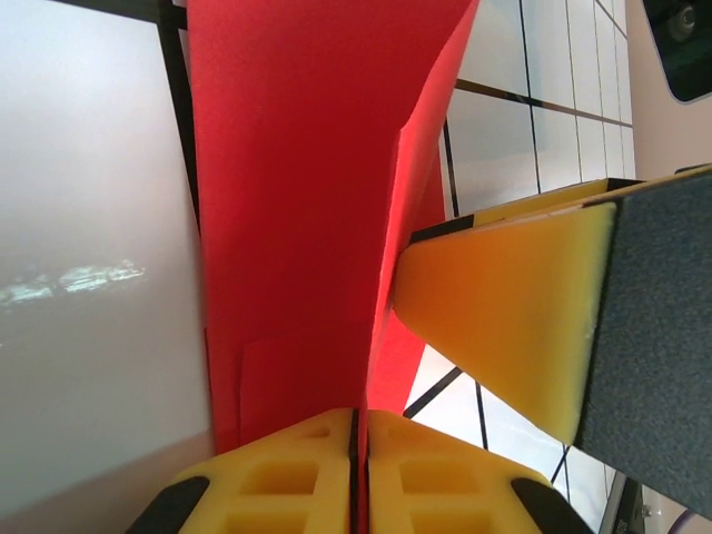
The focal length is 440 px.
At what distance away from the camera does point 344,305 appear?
0.097 m

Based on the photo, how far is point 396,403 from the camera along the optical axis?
4.80 inches

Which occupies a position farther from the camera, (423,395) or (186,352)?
(423,395)

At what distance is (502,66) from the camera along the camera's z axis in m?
0.196

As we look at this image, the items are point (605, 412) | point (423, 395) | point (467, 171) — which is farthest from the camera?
point (467, 171)

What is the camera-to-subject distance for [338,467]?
0.220 feet

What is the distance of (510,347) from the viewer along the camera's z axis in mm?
69

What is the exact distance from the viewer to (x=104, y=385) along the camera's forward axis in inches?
2.59

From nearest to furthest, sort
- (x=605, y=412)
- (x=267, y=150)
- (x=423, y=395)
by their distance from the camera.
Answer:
(x=605, y=412) < (x=267, y=150) < (x=423, y=395)

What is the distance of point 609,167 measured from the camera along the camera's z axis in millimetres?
393

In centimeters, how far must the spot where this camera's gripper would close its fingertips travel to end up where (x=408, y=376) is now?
3.5

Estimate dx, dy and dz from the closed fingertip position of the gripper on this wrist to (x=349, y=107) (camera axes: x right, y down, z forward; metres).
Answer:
(-0.002, -0.069, 0.000)

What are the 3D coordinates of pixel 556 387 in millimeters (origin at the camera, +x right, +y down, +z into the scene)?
(29, 17, 63)

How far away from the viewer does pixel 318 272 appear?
9.4cm

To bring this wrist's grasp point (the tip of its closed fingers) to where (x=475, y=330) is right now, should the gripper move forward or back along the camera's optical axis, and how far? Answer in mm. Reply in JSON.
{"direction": "back", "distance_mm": 20}

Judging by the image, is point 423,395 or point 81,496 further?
point 423,395

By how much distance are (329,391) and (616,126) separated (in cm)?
46.0

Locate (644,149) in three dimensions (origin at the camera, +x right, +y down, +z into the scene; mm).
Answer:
(360, -149, 540)

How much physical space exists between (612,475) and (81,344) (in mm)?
422

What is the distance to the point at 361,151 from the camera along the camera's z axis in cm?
9.6

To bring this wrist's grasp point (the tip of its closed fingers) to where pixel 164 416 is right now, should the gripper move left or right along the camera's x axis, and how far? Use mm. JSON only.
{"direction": "left", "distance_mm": 33}

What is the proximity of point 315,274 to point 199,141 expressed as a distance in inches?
1.35

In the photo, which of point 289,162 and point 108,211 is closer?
point 108,211

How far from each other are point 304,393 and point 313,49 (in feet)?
0.234

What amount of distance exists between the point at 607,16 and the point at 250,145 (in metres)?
0.468

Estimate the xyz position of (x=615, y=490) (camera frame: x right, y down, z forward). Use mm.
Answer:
(222, 187, 369)

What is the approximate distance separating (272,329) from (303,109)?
45 millimetres
